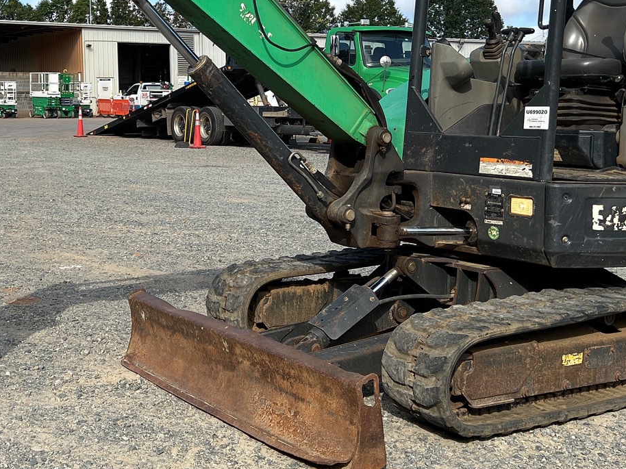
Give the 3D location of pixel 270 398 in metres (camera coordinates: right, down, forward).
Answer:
(-0.22, 0.81, 4.92)

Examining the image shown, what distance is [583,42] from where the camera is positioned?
564 centimetres

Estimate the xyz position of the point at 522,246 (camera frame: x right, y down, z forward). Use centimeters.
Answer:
(109, 5, 529)

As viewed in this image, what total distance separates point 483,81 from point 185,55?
183 centimetres

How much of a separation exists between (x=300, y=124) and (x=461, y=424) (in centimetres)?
1558

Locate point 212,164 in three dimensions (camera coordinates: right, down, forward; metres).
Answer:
(-2.07, -1.44, 19.96)

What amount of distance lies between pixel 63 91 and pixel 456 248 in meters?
49.1

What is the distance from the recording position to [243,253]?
9.95m

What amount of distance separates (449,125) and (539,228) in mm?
944

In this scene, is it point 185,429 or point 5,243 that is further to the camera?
point 5,243

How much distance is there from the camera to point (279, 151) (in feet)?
18.0

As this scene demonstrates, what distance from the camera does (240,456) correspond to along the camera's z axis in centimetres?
478

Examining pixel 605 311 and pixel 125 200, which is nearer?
pixel 605 311

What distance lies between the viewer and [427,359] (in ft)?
15.8

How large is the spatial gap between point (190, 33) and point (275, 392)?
2848 cm

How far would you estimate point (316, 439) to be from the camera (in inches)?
183

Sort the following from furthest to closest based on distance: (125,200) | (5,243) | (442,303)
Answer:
(125,200) → (5,243) → (442,303)

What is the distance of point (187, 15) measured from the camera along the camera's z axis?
199 inches

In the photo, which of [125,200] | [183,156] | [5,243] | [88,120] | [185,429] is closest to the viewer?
[185,429]

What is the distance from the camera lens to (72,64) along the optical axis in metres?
55.8

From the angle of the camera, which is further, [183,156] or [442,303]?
[183,156]

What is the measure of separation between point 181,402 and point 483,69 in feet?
8.57

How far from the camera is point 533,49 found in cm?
589
